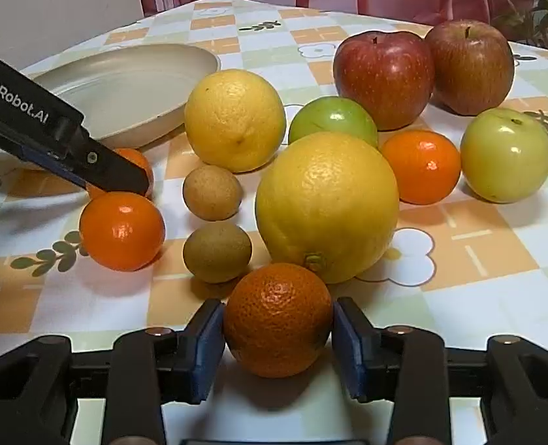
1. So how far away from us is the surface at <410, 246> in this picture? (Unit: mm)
209 mm
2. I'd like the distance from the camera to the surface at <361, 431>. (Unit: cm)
14.3 cm
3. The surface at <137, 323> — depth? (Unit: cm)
19.0 cm
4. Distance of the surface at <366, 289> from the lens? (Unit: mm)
193 mm
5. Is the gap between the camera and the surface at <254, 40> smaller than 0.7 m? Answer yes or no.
yes
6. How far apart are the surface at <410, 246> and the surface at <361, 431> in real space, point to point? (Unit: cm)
9.2 cm
